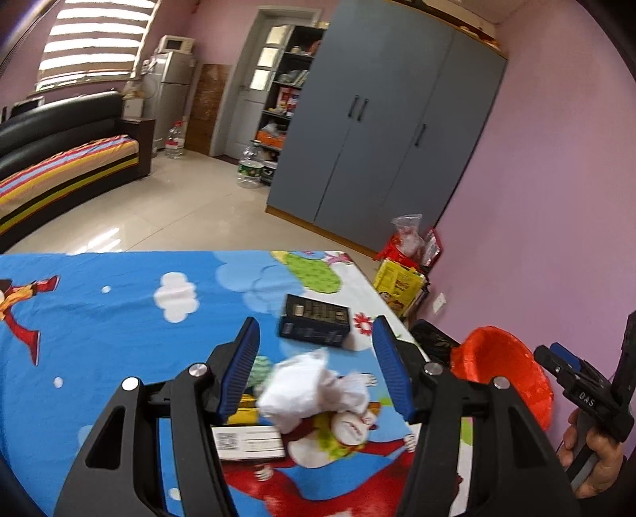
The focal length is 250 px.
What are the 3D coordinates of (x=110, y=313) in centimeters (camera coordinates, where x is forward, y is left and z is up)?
(21.3, 24.9, -6.3)

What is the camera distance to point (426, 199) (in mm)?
1505

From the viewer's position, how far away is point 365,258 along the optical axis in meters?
1.77

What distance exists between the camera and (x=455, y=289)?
0.99 meters

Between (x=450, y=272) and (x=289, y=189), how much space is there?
1.21 metres

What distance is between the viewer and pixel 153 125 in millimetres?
1503

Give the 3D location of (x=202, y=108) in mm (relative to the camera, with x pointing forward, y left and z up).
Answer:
(2396, 1443, 1933)

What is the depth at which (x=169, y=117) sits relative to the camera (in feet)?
7.48

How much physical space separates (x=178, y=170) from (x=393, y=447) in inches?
105.02

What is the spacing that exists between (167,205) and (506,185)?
207.3 cm

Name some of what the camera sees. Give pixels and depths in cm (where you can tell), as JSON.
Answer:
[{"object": "yellow wrapper", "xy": [243, 416], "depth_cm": 17.4}, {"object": "QR code", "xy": [227, 441], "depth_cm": 15.5}, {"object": "dark box", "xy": [314, 324], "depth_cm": 27.5}, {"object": "crumpled white tissue", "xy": [310, 392], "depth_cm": 16.7}, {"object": "black sofa", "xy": [58, 148]}]

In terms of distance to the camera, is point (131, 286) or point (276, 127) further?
point (276, 127)

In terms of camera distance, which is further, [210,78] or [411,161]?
[210,78]

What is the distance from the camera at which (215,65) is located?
2.08 meters

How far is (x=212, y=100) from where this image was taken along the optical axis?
2.32 metres

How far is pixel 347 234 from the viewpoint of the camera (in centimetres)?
178.4

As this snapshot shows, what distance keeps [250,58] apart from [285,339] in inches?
128.77

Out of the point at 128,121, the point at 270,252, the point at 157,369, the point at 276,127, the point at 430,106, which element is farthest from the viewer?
the point at 276,127
